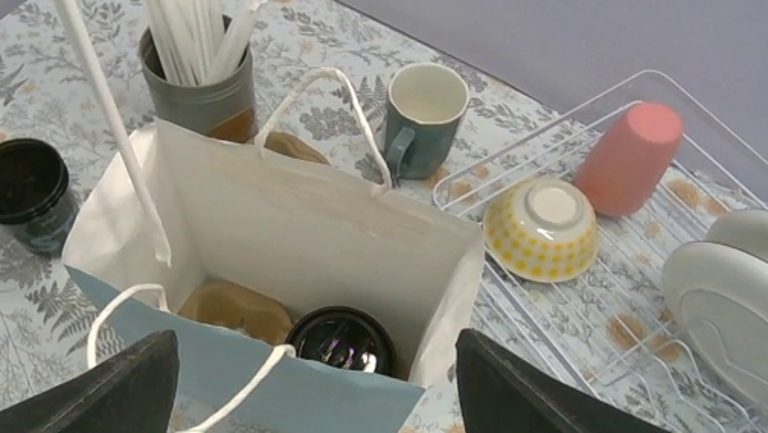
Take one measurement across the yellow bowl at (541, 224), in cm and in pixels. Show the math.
Real span ≈ 10.6 cm
Edges: (540, 177), (540, 282)
Span in the image = 282 − 177 = 105 px
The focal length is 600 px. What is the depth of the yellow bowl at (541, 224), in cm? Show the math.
Distance = focal length × real span / span in the image = 600 × 10.6 / 105 = 60.6 cm
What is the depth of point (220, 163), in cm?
38.8
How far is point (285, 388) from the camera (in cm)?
37.1
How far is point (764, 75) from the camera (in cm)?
59.6
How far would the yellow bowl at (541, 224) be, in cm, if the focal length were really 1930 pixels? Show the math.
Distance = focal length × real span / span in the image = 1930 × 10.6 / 105 = 194.8 cm
